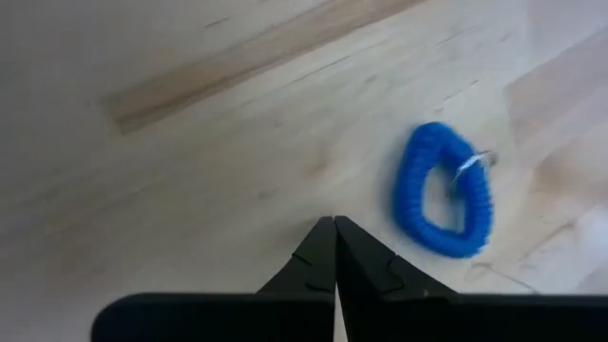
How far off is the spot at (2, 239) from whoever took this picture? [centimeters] Roughly 8 centimeters.
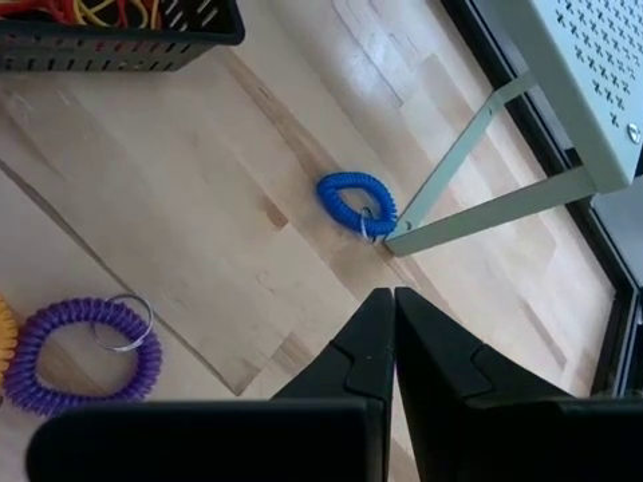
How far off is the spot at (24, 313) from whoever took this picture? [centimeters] Roughly 18 centimeters.
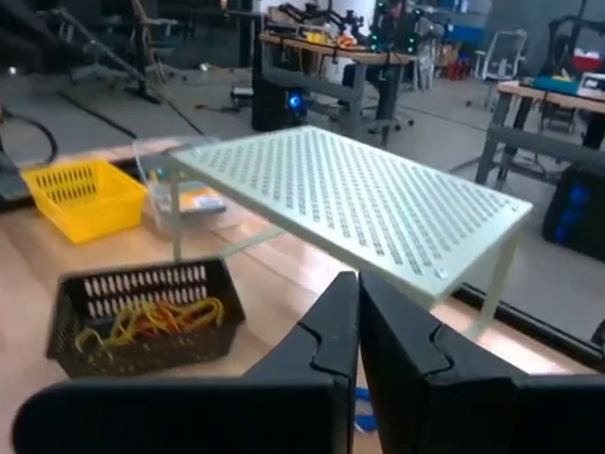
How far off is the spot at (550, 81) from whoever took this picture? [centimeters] Roughly 261 centimeters.
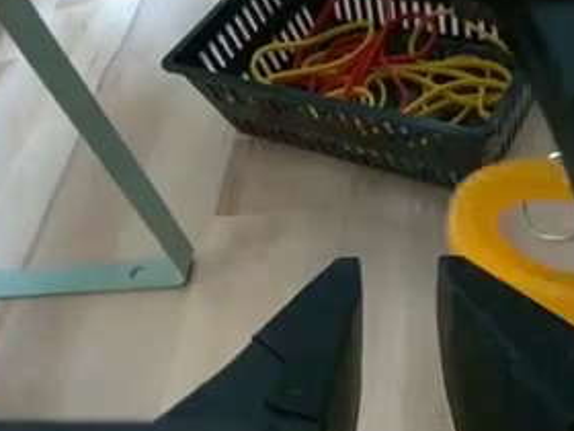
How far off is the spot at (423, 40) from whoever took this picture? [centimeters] Roughly 32 centimeters.
